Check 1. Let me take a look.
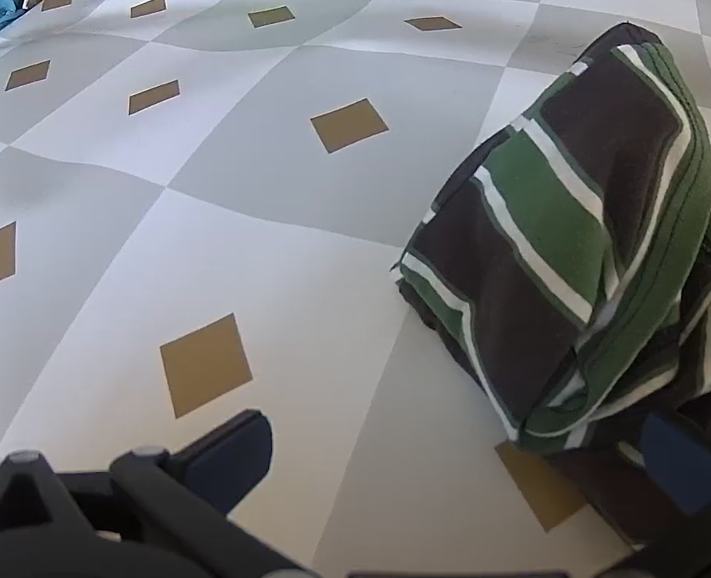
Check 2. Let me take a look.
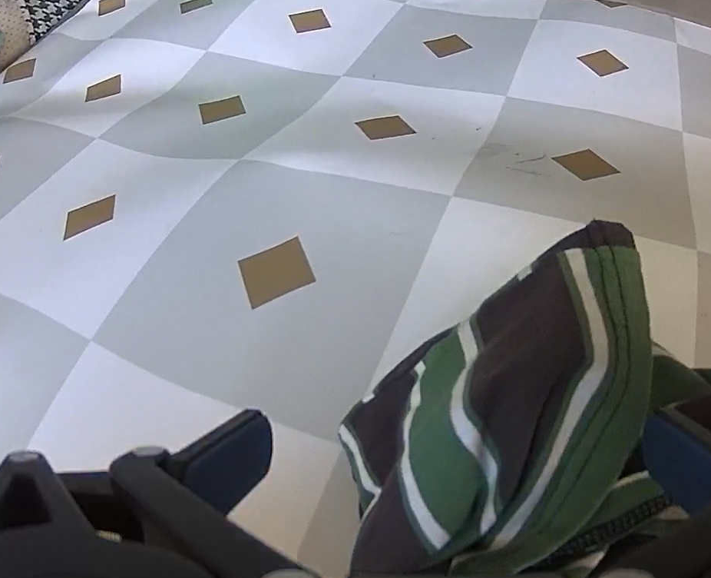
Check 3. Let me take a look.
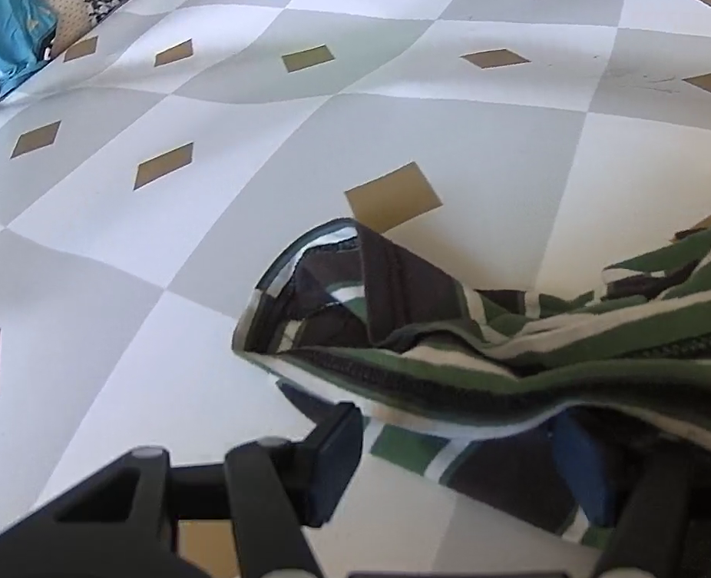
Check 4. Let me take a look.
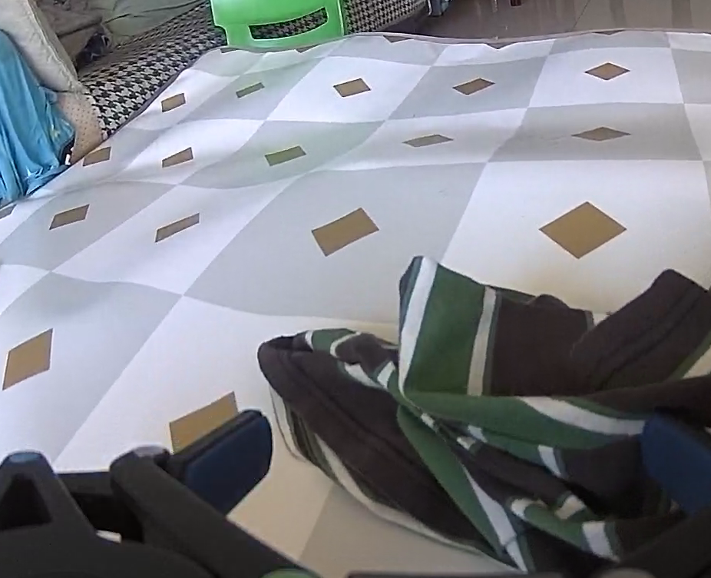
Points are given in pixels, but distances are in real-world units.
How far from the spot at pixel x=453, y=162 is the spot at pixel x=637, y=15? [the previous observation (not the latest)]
My estimate is 289 mm.
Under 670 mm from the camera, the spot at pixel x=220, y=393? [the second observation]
yes
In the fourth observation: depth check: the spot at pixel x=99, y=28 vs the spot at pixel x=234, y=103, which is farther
The farther one is the spot at pixel x=99, y=28.
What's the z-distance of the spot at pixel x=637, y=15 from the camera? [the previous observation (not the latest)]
About 428 mm.
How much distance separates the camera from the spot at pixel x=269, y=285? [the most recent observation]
Its depth is about 392 mm.
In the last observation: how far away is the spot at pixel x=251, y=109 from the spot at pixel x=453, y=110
About 299 mm apart.
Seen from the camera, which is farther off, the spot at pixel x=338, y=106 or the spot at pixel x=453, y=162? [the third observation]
The spot at pixel x=338, y=106, by depth.
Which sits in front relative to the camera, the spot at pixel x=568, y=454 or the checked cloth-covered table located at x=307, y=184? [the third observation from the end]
The spot at pixel x=568, y=454 is nearer.
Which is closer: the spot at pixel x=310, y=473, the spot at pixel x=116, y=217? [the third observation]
Going with the spot at pixel x=310, y=473.
